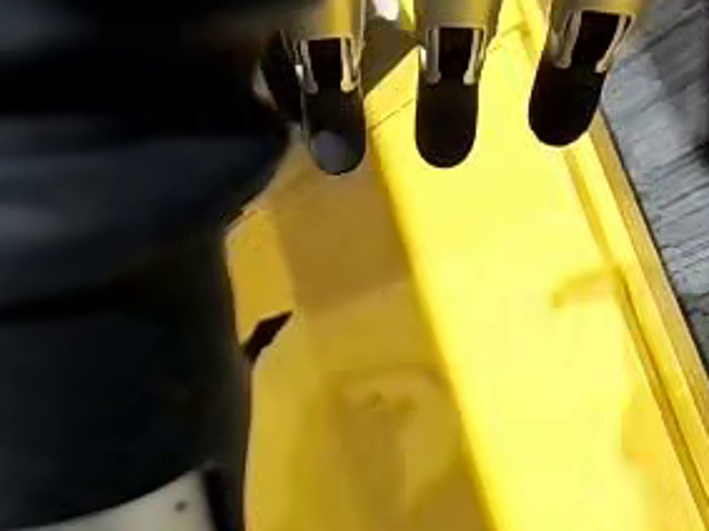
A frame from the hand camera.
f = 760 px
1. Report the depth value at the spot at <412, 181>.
approx. 19.3 inches
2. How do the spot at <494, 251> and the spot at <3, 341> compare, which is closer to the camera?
the spot at <3, 341>
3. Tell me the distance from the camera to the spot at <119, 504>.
approx. 2.4 inches
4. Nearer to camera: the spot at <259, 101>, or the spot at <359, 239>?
the spot at <259, 101>
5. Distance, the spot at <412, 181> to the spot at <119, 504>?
approx. 17.2 inches
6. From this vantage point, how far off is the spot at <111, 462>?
approx. 2.4 inches
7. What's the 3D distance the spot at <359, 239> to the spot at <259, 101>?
approx. 16.9 inches
